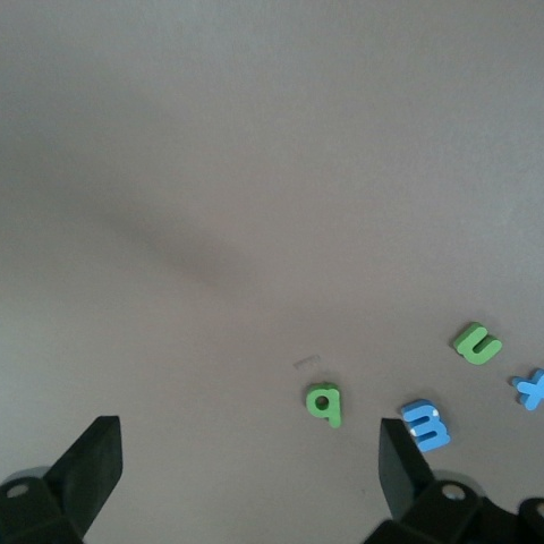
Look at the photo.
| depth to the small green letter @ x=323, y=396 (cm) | 33 |
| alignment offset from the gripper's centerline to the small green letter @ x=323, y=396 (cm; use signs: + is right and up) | 4, -4 |
